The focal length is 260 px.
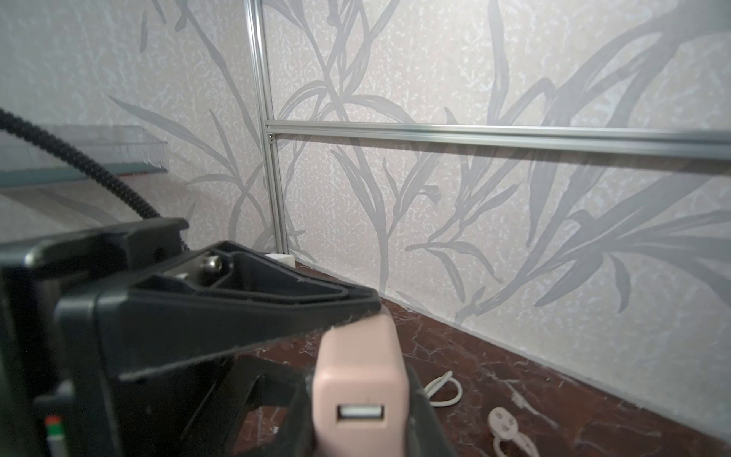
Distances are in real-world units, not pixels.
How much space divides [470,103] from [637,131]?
0.746ft

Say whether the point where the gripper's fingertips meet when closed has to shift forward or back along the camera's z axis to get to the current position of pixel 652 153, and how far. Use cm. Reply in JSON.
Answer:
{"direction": "forward", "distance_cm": 24.4}

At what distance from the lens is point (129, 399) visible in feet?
0.237

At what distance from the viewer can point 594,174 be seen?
401mm

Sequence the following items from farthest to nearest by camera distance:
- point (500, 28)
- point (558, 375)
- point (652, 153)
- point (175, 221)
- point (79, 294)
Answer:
point (558, 375), point (500, 28), point (652, 153), point (175, 221), point (79, 294)

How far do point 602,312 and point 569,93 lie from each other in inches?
13.64

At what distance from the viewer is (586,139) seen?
371 mm

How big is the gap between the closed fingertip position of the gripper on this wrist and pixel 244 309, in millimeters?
47

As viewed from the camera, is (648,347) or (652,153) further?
(648,347)

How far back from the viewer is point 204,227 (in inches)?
27.37

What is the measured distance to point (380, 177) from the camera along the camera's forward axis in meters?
0.617

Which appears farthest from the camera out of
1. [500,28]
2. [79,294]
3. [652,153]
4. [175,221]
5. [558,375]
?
[558,375]

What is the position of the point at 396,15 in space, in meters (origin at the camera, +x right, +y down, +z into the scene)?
(0.078, -0.387, 0.495)

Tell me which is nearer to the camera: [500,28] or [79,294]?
[79,294]

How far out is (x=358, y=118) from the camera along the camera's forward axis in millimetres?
604

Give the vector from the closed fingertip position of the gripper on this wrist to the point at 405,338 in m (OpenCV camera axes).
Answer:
(0.107, 0.165, 0.453)

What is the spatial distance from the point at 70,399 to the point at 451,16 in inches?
23.36

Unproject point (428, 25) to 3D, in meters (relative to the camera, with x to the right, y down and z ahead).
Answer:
(0.132, -0.350, 0.470)

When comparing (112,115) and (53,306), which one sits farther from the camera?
(112,115)

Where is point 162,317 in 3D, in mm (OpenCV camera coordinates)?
(-50, 21, 66)

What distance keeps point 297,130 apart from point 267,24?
0.873 ft

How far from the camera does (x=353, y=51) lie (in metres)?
0.565

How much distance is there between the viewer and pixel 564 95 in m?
0.394

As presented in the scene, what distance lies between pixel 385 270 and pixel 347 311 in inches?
24.13

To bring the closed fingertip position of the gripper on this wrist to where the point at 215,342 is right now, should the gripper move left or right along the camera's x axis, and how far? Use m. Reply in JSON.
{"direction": "left", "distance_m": 0.038}

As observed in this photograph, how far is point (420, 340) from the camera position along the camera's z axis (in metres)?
0.541

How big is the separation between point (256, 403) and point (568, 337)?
587 mm
